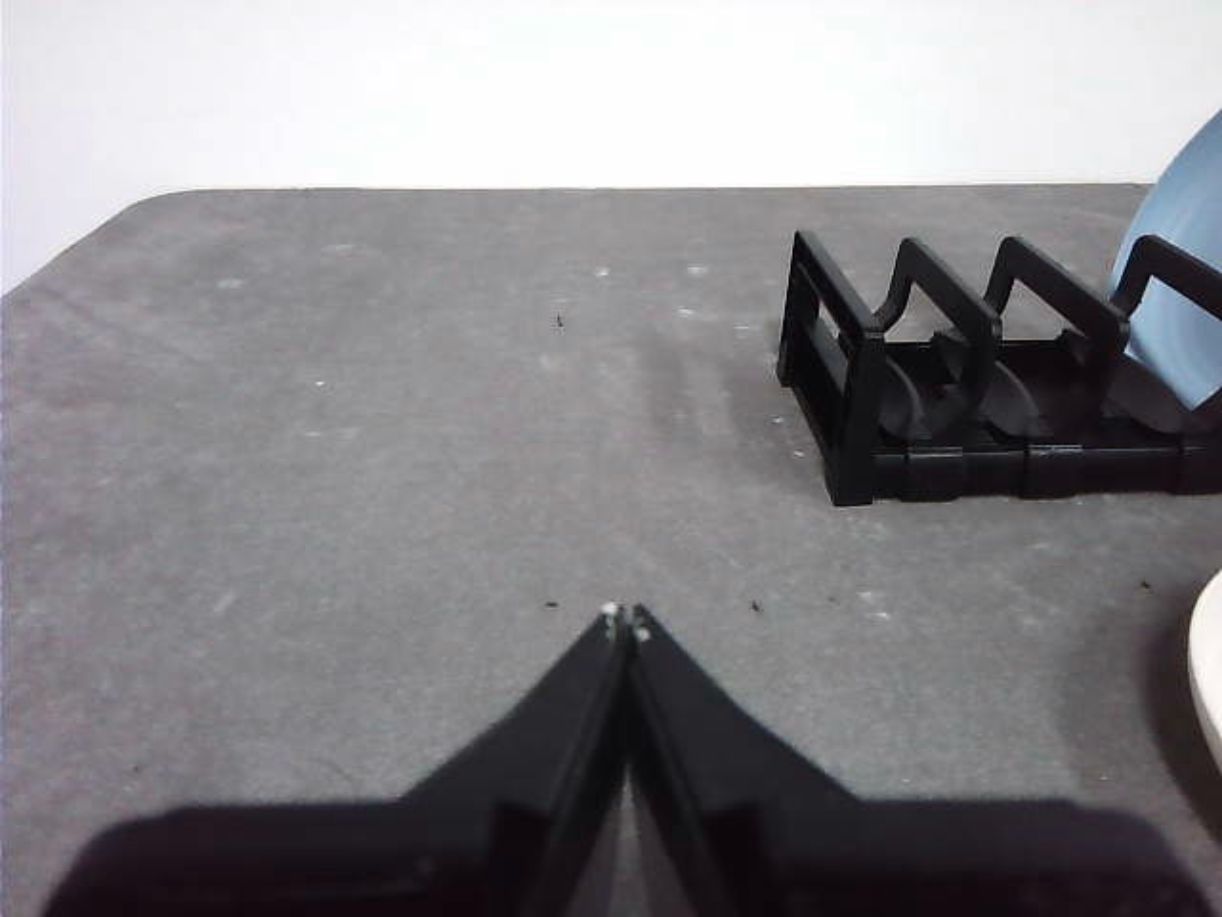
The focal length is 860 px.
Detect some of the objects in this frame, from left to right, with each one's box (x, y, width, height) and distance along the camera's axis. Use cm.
black dish rack: [777, 233, 445, 273]; 36.0 cm
light blue plate: [1111, 111, 111, 296]; 44.3 cm

